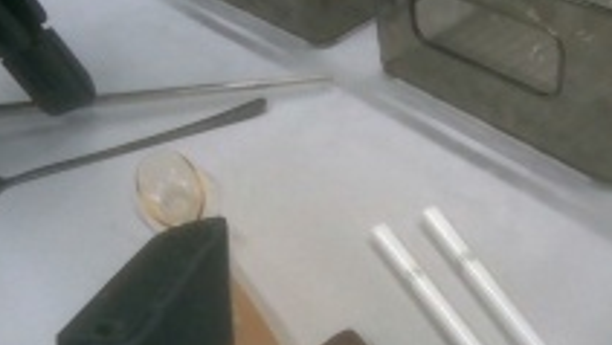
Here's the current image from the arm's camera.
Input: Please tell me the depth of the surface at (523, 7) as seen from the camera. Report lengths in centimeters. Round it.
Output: Roughly 24cm.
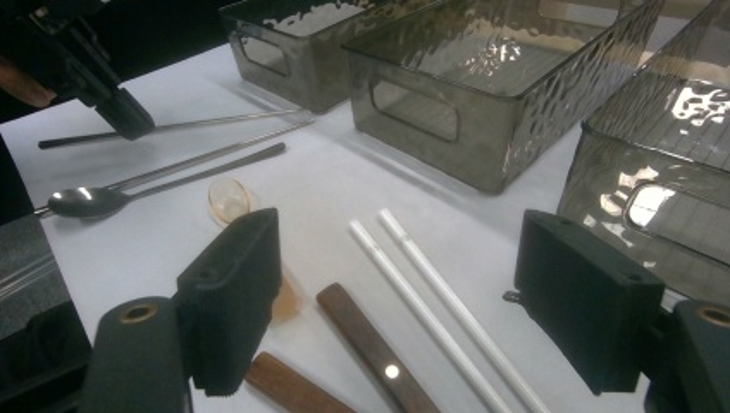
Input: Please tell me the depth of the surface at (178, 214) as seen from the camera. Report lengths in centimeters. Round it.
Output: Roughly 29cm.
